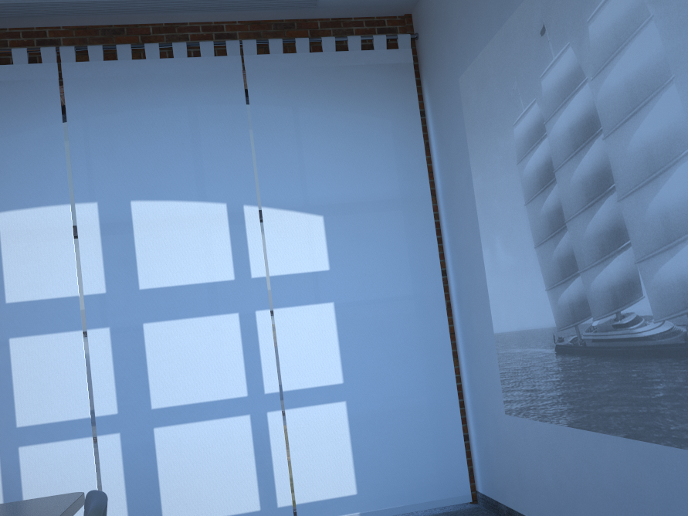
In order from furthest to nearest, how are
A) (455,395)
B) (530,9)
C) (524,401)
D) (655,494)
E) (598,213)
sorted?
(455,395) > (524,401) > (530,9) > (598,213) > (655,494)

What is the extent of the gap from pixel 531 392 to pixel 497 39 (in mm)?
2158

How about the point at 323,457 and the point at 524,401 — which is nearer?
the point at 524,401

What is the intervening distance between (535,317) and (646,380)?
106cm

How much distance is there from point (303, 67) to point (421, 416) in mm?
2876

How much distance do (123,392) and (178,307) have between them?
0.71 metres

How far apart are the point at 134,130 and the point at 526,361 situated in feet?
10.7

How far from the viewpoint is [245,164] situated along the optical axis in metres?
5.27

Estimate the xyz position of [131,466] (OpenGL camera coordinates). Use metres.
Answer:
(-1.51, -1.48, -4.81)

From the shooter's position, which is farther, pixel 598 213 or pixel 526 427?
pixel 526 427

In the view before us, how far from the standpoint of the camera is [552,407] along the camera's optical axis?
154 inches

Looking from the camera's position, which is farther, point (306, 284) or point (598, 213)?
point (306, 284)

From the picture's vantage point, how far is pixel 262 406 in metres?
5.03

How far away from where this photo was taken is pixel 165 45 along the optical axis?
5.29 metres

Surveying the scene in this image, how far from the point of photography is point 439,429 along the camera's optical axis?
523 cm

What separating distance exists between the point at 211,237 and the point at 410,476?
2.35 metres

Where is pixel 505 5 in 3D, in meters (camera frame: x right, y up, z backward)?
(0.94, 1.47, -4.07)

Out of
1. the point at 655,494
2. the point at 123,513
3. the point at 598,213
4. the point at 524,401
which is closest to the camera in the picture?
the point at 655,494

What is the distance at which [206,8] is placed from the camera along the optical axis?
528 cm

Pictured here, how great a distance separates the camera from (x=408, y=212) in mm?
5441

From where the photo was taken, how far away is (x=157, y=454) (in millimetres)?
4848

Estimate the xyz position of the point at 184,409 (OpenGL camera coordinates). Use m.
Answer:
(-1.16, -1.10, -4.93)

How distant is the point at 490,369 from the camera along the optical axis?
4.77 meters
